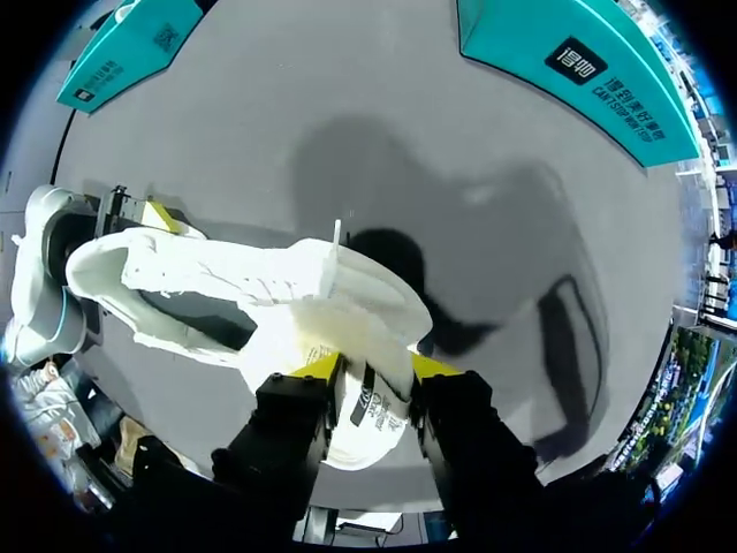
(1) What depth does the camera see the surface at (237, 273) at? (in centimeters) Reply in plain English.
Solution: Depth: 18.8 cm.
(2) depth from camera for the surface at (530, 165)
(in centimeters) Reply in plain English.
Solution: Estimated at 18.5 cm.
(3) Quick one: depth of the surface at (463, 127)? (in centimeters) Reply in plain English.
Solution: 18.3 cm or so.
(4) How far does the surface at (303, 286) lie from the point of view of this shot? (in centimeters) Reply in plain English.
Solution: 18.6 cm, roughly.
